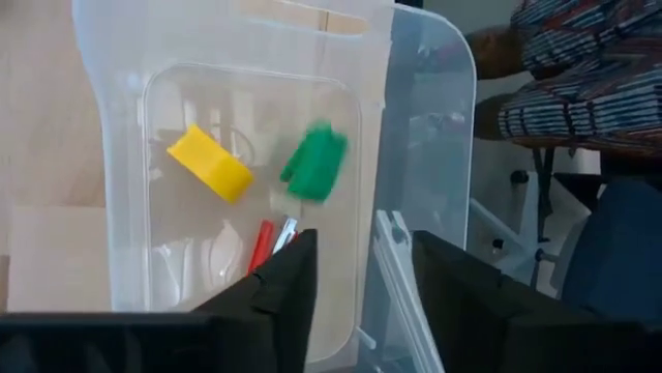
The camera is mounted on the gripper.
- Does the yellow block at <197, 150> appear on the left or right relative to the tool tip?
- left
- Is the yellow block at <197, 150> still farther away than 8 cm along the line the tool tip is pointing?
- no
